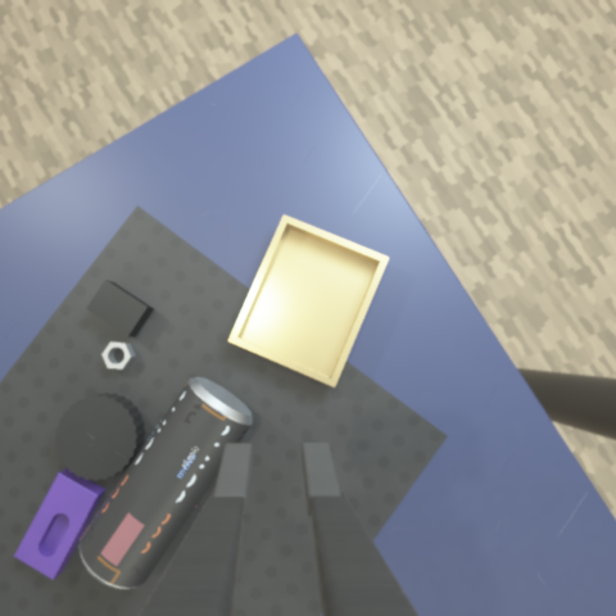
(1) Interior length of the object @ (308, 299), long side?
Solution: 0.092 m
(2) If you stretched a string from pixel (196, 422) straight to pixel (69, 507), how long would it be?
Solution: 0.129 m
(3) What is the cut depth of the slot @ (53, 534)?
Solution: 0.008 m
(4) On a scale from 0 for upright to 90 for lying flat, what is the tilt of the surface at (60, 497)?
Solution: 90°
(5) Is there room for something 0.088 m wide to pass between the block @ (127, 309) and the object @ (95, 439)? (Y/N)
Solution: N
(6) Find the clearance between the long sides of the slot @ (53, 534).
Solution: 0.014 m
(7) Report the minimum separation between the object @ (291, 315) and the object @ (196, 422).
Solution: 0.032 m
